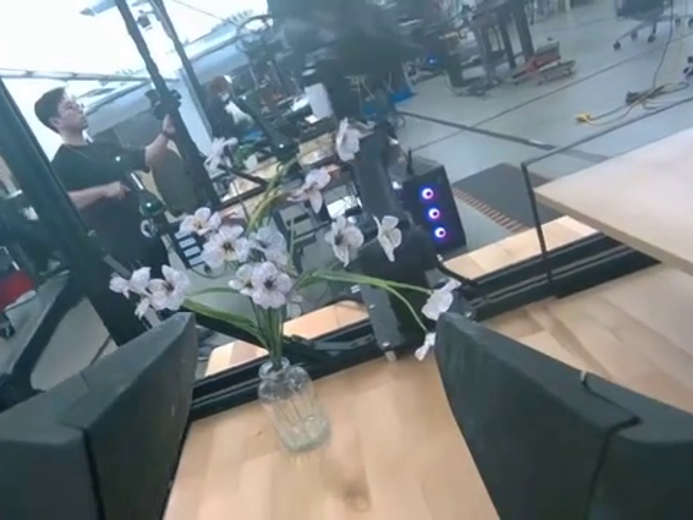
<question>Let me know the length of the vase. I need it in metres. Round it. Leave out the unit.</question>
<answer>0.10</answer>
<question>Is the vase small enough across to fit a 0.093 m opening? Yes or no?</question>
<answer>yes</answer>
<question>What's the distance from my viewpoint to the vase in metres? Round it. Leave out the unit.</question>
<answer>0.52</answer>
